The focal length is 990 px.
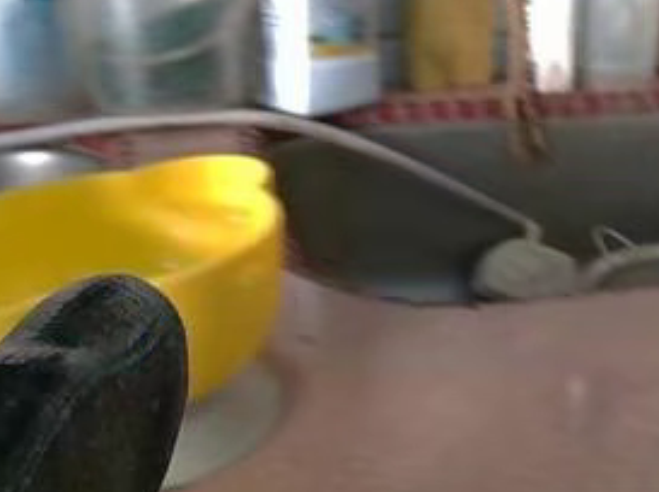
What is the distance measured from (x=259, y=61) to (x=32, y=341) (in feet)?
1.960

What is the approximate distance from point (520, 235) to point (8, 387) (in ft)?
2.196

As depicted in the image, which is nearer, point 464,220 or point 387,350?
point 387,350

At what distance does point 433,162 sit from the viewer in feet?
2.283

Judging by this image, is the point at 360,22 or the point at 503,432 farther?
the point at 360,22

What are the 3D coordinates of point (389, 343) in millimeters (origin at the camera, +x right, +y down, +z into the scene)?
(23, 35, 353)

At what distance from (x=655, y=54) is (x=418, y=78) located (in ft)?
0.612

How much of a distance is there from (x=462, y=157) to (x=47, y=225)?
1.373ft

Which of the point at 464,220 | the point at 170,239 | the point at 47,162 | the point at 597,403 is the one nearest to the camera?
the point at 597,403

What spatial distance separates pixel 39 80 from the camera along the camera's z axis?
2.141 ft

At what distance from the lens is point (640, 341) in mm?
347

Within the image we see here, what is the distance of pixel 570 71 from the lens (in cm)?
71.8

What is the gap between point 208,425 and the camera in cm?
27.9

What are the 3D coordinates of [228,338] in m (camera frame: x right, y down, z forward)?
(-0.027, 0.025, 0.271)

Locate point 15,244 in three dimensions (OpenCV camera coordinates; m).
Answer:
(-0.099, -0.001, 0.320)

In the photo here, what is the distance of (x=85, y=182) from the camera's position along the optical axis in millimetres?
338

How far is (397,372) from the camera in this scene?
0.332 meters

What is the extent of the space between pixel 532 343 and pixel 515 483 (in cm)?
8.7

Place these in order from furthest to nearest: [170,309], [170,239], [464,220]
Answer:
[464,220] → [170,239] → [170,309]

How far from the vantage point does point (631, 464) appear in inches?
10.86

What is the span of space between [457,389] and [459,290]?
0.409 meters

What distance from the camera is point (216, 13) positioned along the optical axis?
24.02 inches
